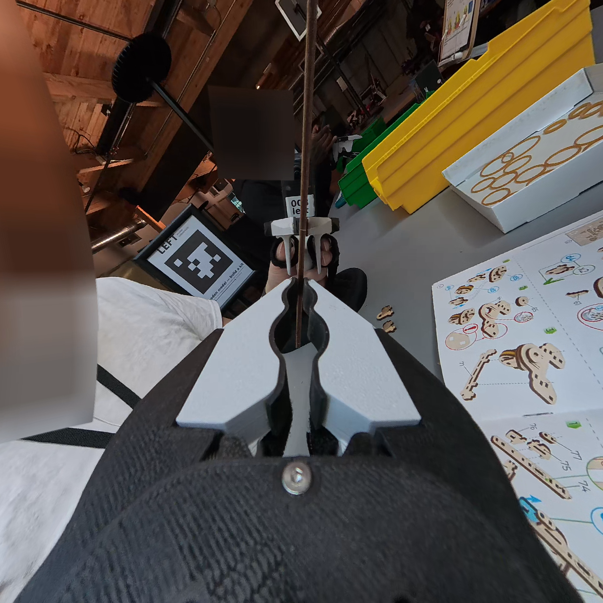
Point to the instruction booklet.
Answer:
(522, 359)

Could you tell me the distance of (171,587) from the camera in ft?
0.125

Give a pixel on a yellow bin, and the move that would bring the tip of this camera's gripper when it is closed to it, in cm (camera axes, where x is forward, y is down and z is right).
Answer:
(457, 130), offset (21.1, -23.2, 22.5)

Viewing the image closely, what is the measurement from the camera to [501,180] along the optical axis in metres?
0.313

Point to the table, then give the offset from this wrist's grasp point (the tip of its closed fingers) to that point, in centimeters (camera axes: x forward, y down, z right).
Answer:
[391, 248], offset (25.0, -7.2, 14.5)

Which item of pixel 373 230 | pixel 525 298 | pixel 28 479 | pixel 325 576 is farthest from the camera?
pixel 373 230

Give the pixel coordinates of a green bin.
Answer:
[359,182]

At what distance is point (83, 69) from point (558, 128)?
4.735 meters

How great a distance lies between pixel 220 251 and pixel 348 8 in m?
6.394

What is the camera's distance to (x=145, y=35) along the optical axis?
129.3 centimetres

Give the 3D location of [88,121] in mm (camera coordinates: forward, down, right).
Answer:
(3660, -2610, -3078)

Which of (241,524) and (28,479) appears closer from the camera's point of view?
(241,524)

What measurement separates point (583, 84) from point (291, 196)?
370mm

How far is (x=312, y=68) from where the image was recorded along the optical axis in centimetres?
10.8

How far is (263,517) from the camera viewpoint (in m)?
0.045

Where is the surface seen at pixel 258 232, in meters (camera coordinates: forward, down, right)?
(1.294, -0.353, -0.221)

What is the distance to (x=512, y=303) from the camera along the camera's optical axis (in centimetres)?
18.3

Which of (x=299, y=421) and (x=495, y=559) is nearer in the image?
(x=495, y=559)

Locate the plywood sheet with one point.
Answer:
[306, 130]

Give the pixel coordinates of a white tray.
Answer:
[509,212]

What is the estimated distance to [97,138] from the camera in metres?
4.070

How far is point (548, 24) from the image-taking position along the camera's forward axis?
0.983 ft

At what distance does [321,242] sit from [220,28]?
5.547 meters
